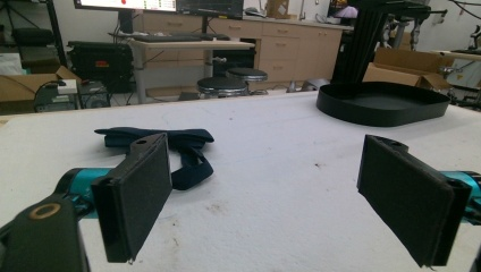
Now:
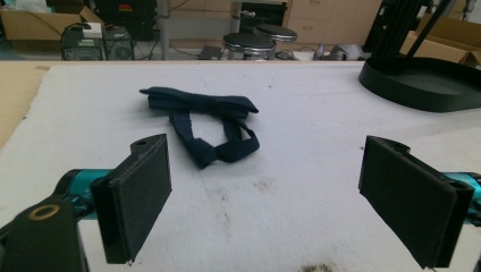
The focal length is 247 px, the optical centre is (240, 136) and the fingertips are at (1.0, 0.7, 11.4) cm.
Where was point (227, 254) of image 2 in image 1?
out of view
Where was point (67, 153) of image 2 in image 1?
[13, 197]
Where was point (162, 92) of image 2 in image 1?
[119, 130]
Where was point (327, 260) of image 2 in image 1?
out of view
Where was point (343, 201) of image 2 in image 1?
[295, 214]
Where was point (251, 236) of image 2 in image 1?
[199, 257]
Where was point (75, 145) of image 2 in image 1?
[23, 189]
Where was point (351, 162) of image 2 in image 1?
[305, 178]
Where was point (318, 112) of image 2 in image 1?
[275, 137]
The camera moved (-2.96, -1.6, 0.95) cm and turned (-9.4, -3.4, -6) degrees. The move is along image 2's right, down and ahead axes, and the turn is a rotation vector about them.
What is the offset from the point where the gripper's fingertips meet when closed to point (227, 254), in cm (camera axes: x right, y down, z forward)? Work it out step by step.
Match in image 1: out of view, so can't triangulate
Estimated depth: about 14.4 cm
Right of the camera = (x - centre x) * depth / focal length = (227 - 240) * 14.4 / 247 = -0.8 cm
Down from the camera = (y - centre y) * depth / focal length = (254 - 136) * 14.4 / 247 = 6.9 cm
Offset = (right, down, depth) - fingertips = (-0.8, 6.9, 14.4) - (1.0, 0.7, 11.4) = (-1.8, 6.2, 3.0) cm
Between the fingers? no
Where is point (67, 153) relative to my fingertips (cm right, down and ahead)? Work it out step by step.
Match in image 1: (13, 197)
Lens distortion: small
Without the rotation = (13, 197) rotated by (9.4, 3.4, 6) degrees = (40, 132)
Parallax in x = 40 - 67 = -27 px
Pixels from centre = 40 - 240 = -200 px
Depth = (focal length * move right - pixels from centre * move ahead) / parallax = (247 * (-2.96) - (-200) * 0.95) / (-27) = (-731.12 - (-190)) / (-27) = -541.12 / (-27) = 20.0 cm
Right of the camera: about -14.2 cm
Down from the camera: about 1.4 cm
Offset = (right, down, depth) - fingertips = (-14.2, 1.4, 20.0) - (1.0, 0.7, 11.4) = (-15.2, 0.7, 8.6) cm
Between the fingers? no
